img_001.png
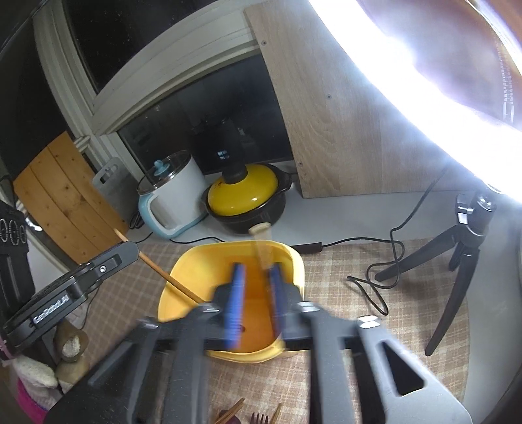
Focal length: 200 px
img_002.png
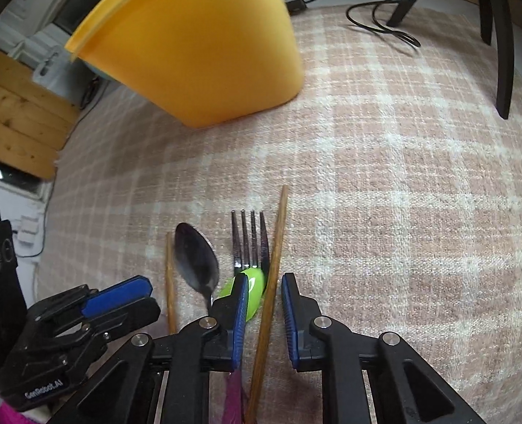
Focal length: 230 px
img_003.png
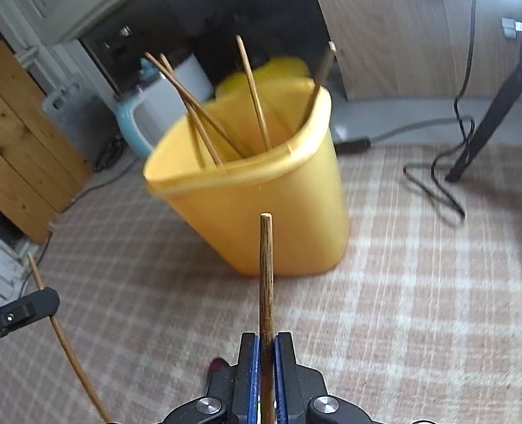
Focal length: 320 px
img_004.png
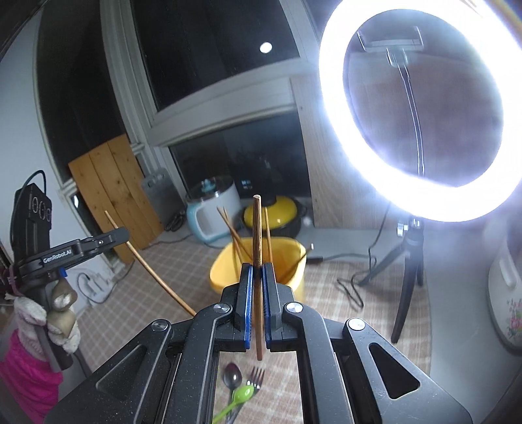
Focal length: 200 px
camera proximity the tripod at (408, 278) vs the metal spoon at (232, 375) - The tripod.
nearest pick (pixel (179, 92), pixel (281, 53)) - Pixel (281, 53).
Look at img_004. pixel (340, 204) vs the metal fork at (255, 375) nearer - The metal fork at (255, 375).
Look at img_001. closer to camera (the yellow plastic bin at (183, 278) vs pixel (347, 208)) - The yellow plastic bin at (183, 278).
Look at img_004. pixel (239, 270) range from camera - 36.7 centimeters.
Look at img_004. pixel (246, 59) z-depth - 43.9 centimeters.
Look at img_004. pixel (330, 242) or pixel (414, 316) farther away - Pixel (330, 242).
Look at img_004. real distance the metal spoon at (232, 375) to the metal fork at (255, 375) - 3.9 centimeters.
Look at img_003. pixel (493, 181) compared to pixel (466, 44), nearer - Pixel (493, 181).
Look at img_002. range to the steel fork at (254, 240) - 14.4 centimeters.
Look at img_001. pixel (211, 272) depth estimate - 23.7 centimeters.
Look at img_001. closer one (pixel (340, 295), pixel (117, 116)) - Pixel (340, 295).
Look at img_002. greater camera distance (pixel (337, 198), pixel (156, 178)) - Pixel (156, 178).
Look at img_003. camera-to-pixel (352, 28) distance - 39.8 centimeters.
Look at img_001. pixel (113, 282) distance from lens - 45.7 centimeters.
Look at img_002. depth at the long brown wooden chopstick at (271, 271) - 13.2 centimeters.
